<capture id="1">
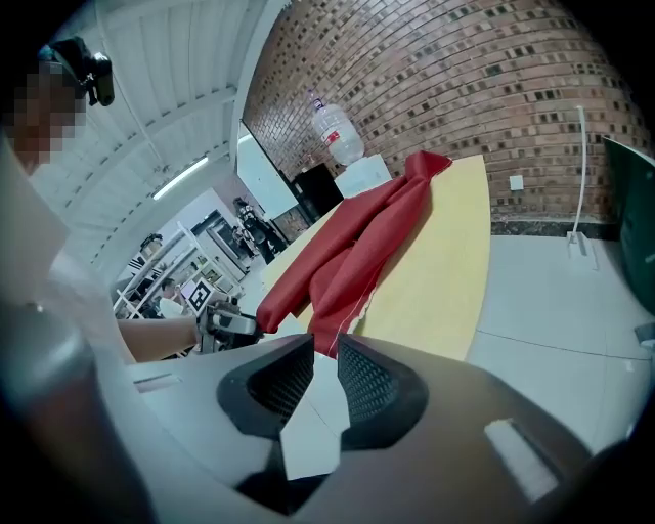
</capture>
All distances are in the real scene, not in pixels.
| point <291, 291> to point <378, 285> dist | 0.13m. |
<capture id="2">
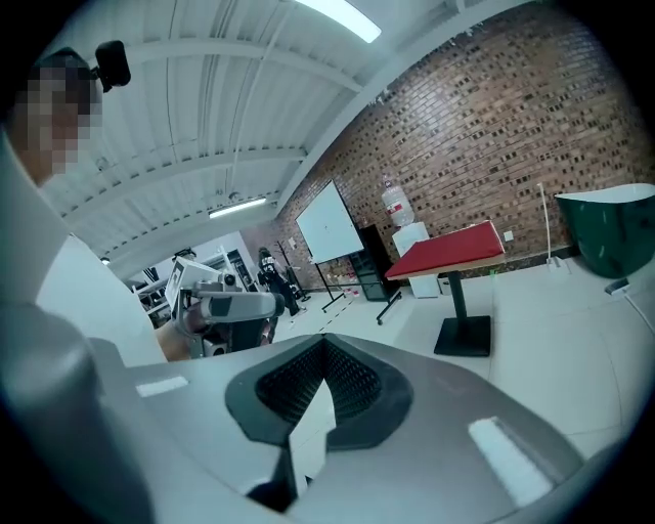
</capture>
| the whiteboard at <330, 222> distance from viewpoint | 2.01m. |
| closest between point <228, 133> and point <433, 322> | Point <433, 322>. |
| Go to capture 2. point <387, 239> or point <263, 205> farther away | Point <263, 205>. |
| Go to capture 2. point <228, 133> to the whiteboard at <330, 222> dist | 1.83m. |
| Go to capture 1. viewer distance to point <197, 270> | 2.62m. |
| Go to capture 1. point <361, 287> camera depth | 0.17m. |
